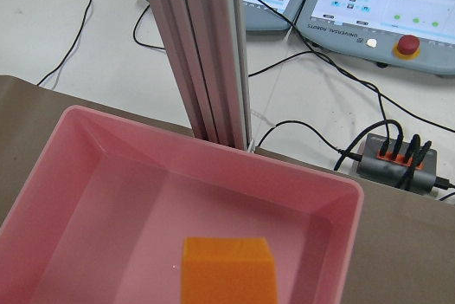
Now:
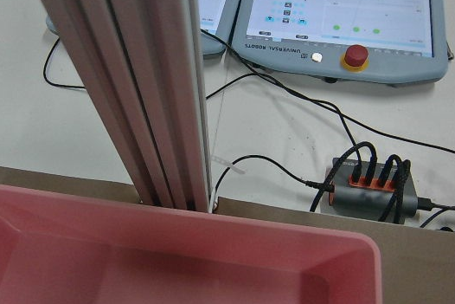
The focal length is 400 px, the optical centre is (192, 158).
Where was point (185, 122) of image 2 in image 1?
[229, 77]
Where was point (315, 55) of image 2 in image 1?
[370, 41]
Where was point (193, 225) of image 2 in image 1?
[229, 159]
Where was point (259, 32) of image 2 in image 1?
[324, 15]
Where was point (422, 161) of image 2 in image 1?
[453, 148]
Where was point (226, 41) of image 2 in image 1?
[291, 20]
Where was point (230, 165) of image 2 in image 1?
[274, 126]
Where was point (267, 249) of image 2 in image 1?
[284, 187]
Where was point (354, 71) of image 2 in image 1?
[404, 59]
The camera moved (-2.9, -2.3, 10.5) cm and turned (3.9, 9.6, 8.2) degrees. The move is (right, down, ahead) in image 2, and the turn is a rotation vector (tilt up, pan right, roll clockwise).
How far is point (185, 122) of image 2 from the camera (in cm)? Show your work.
Same point in image 1: (229, 77)
Lens distortion: small
Without the rotation = (229, 77) rotated by (-3.9, -9.6, -8.2) degrees = (152, 105)
Parallax in x = 152 - 185 = -33 px
Pixels from centre = 152 - 192 = -40 px
Depth = (focal length · move right - pixels from centre · move ahead) / parallax = (400 · (-2.9) - (-40) · 10.5) / (-33) = (-1160 - (-420)) / (-33) = -740 / (-33) = 22.4 cm
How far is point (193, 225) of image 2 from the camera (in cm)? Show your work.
Same point in image 1: (229, 159)
Lens distortion: small
Without the rotation = (229, 159) rotated by (-3.9, -9.6, -8.2) degrees = (164, 186)
Parallax in y = 186 - 225 = -39 px
Pixels from centre = 186 - 158 = 28 px
Depth = (focal length · move down - pixels from centre · move ahead) / parallax = (400 · (-2.3) - 28 · 10.5) / (-39) = (-920 - 294) / (-39) = -1214 / (-39) = 31.1 cm
